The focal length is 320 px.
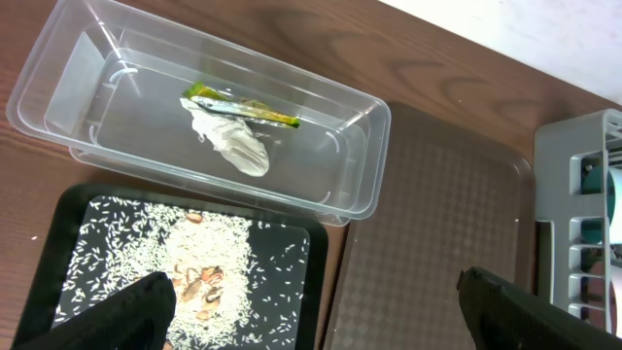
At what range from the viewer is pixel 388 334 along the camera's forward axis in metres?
0.402

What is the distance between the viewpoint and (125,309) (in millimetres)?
75

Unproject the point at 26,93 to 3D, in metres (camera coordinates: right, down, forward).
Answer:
(-0.223, -0.063, 0.243)

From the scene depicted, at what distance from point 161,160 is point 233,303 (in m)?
0.180

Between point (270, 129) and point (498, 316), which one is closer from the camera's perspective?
point (498, 316)

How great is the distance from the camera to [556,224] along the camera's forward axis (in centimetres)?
46.9

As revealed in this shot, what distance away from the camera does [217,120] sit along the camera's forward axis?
13.82 inches

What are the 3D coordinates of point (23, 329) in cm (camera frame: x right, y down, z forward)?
(-26.7, 14.2, 28.9)

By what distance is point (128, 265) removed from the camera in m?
0.329

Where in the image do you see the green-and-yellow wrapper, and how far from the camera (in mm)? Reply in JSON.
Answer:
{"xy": [240, 110], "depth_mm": 356}

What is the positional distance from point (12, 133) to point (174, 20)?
216 mm

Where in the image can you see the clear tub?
(374, 111)

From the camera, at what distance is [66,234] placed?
0.316 m

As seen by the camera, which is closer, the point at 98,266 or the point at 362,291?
the point at 98,266

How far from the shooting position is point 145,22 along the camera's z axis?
1.001 feet

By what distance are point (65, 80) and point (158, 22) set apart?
0.325ft

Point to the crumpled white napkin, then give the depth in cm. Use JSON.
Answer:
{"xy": [230, 144], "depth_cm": 35.8}

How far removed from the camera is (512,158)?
1.668 feet

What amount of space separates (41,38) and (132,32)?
0.081m

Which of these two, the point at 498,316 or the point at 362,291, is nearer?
the point at 498,316
